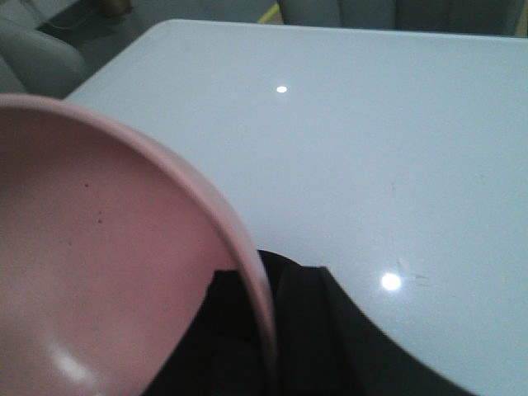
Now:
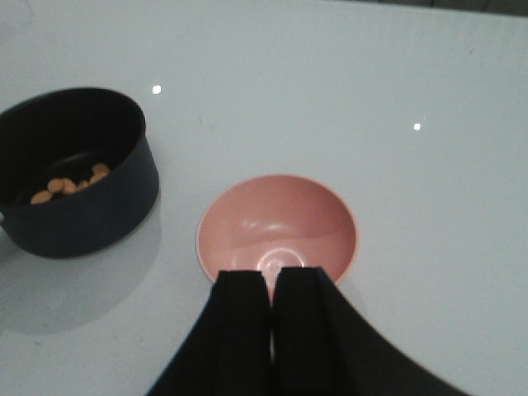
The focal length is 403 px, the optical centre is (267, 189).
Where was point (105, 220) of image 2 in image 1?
out of view
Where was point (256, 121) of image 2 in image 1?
[475, 241]
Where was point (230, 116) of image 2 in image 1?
[432, 228]
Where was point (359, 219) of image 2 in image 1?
out of view
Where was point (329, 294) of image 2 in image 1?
on the gripper
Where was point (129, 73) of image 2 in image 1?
[283, 143]
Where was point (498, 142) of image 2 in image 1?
out of view
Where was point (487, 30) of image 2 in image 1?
out of view
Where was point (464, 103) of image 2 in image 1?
out of view
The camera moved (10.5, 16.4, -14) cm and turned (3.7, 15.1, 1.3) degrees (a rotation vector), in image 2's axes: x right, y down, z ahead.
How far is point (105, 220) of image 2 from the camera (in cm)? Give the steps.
In image 1: out of view, so can't triangulate
Depth by eye ≈ 39.4 cm
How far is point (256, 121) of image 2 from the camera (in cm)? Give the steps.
In image 1: (475, 241)
Lens distortion: small
Corrected for the turn = (475, 241) rotated by (-3.7, -15.1, -1.3) degrees = (357, 259)
Disparity in y = 259 - 121 = 138 px
Pixels from centre = 259 - 189 = 70 px
Depth = (focal length * move down - pixels from centre * move ahead) / disparity = (403 * 16.4 - 70 * (-14)) / 138 = (6609.2 - (-980)) / 138 = 7589.2 / 138 = 55.0 cm
